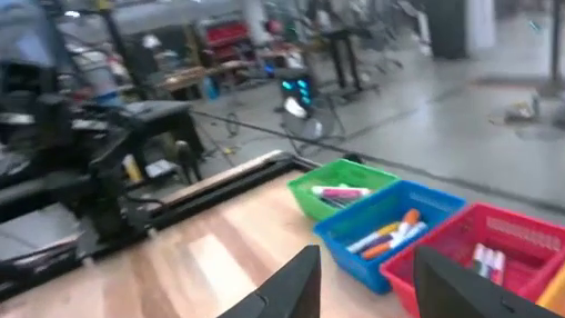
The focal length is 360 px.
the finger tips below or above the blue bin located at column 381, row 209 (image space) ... below
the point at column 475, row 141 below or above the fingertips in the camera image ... above
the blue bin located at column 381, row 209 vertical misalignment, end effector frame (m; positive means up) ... -0.130
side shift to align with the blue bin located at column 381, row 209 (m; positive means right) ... +0.054
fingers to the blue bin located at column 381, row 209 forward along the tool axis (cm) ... 34.8
